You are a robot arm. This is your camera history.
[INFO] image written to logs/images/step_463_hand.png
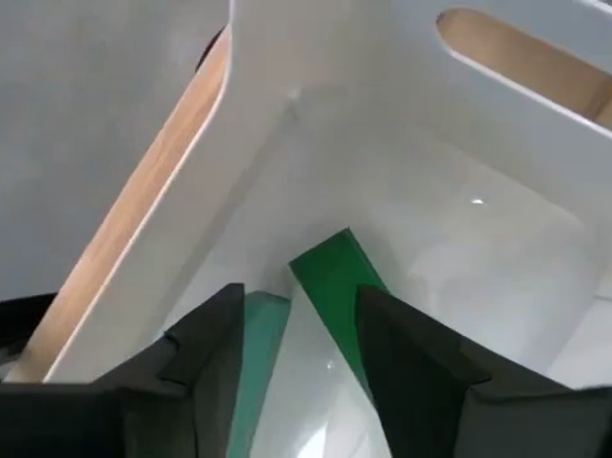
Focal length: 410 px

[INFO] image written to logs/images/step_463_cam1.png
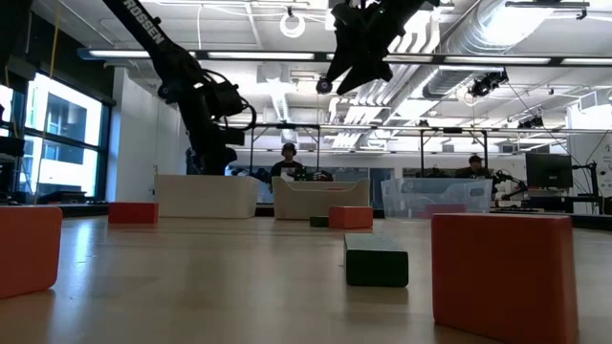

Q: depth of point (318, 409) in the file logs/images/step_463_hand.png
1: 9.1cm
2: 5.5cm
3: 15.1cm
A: 3
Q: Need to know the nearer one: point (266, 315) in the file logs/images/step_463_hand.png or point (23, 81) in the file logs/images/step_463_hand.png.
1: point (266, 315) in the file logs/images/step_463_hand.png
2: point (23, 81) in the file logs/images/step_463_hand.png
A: 1
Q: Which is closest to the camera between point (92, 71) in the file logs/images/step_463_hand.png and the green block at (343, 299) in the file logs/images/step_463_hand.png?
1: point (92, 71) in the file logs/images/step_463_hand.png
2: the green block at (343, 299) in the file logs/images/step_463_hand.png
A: 2
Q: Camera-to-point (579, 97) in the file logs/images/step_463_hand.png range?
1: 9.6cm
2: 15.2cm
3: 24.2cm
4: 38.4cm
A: 2
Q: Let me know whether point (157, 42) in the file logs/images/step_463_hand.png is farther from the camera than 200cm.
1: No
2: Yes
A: 1
